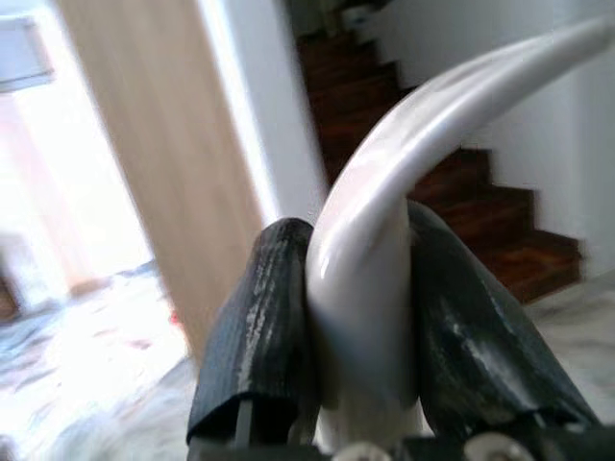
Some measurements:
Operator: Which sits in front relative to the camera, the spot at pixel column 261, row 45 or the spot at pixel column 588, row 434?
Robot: the spot at pixel column 588, row 434
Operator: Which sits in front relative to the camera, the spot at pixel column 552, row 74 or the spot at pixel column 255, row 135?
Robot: the spot at pixel column 552, row 74
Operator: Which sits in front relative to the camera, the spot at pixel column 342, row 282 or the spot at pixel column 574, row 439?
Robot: the spot at pixel column 342, row 282
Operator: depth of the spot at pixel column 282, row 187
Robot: 94.9 cm
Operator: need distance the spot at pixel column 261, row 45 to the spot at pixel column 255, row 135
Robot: 20.4 cm
